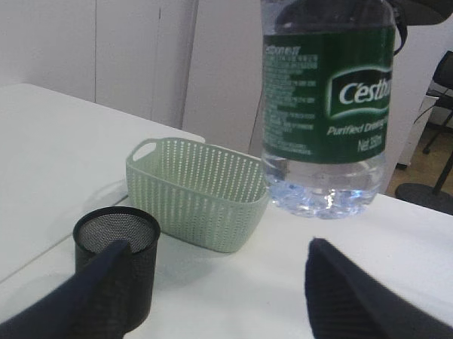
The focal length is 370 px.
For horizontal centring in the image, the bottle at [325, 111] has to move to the left.
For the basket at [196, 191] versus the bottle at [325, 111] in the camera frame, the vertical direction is down.
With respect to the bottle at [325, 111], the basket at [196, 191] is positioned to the left in the frame.
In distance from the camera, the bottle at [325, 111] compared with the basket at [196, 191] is closer.
